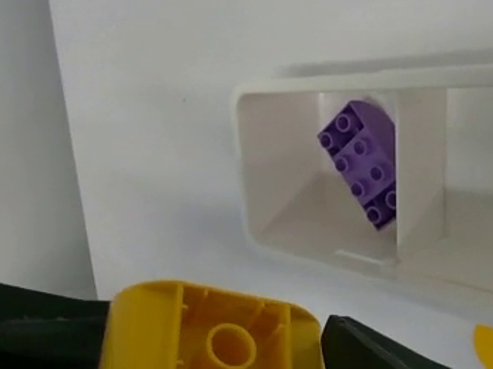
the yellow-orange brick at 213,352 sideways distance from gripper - right by 0.6 inches
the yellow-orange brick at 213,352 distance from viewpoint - 5.7 inches
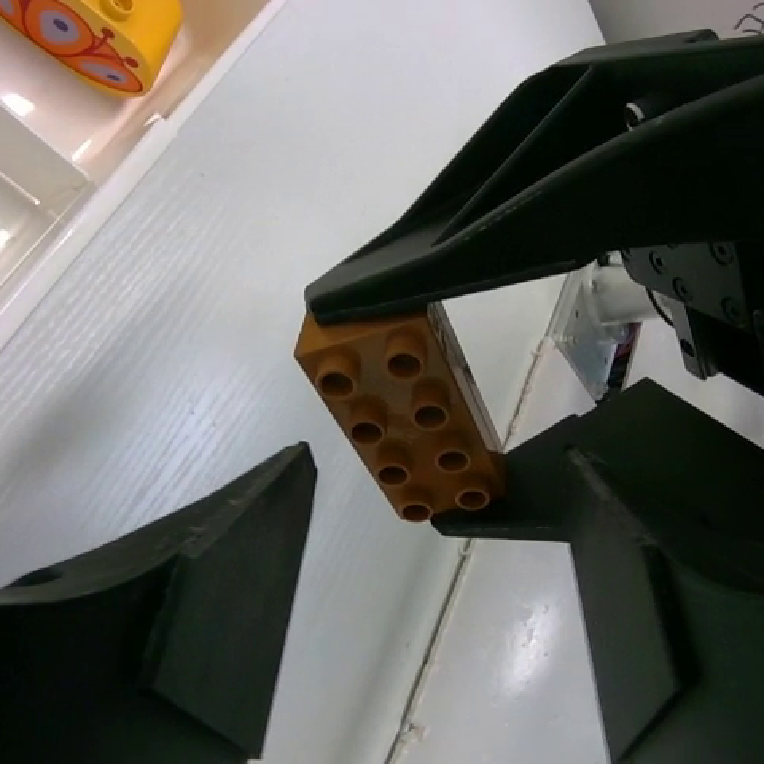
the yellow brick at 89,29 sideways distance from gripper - left by 4.6 inches
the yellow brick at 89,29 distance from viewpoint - 8.2 inches
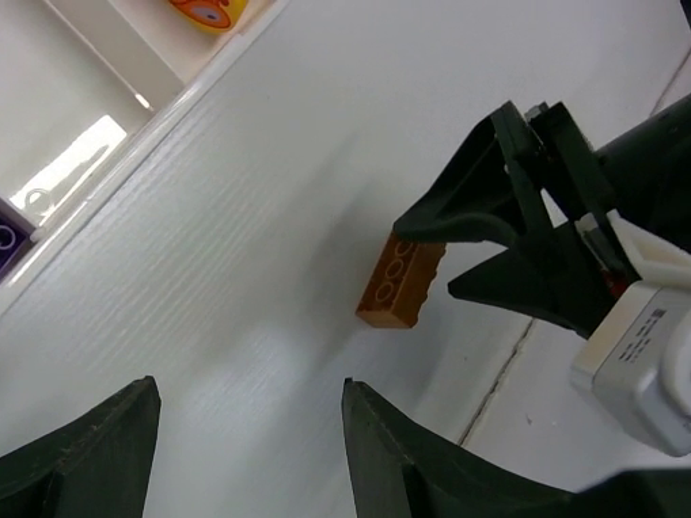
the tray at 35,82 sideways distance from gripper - left by 3.7 inches
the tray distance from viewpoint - 8.9 inches
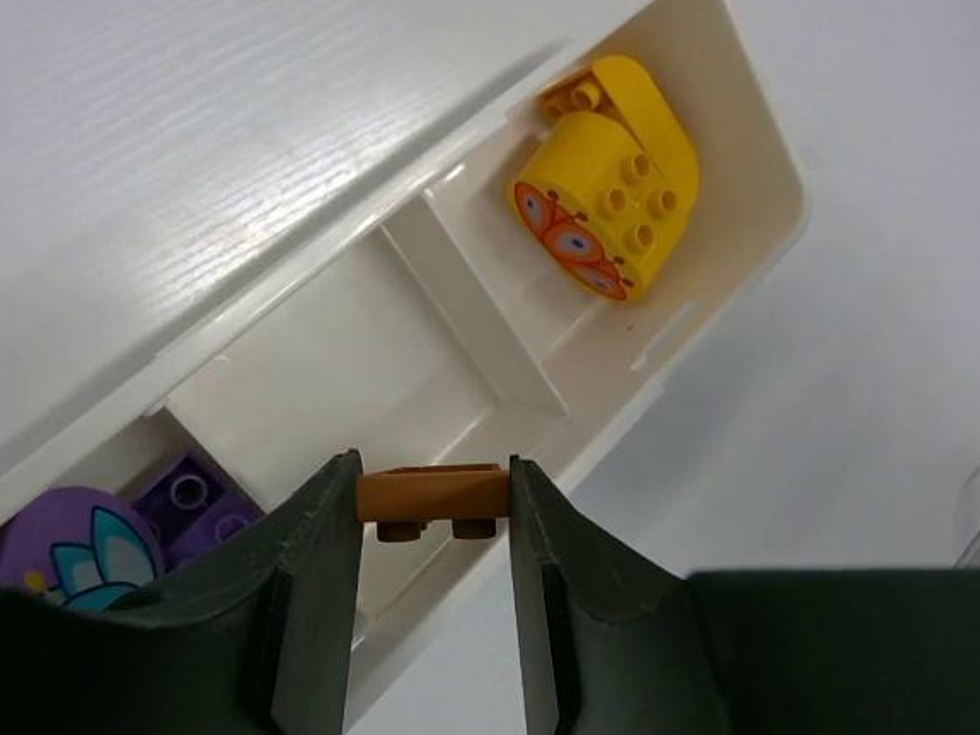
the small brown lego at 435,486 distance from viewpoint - 5.3 inches
